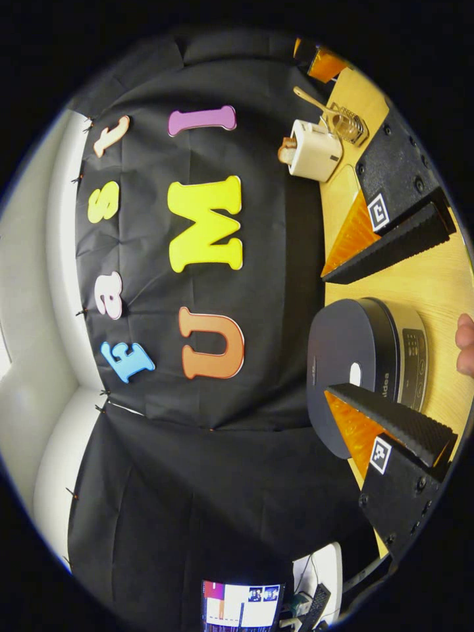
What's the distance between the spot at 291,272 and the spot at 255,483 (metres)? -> 0.841 metres.
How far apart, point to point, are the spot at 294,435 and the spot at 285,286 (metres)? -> 0.657 metres.
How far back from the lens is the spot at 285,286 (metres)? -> 0.687 metres.
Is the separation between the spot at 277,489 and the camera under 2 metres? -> Yes.
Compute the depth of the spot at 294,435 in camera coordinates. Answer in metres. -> 0.798 metres.
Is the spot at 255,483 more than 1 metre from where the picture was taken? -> No.
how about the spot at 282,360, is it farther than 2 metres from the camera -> No.
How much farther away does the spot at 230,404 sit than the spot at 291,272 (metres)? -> 0.136 metres.
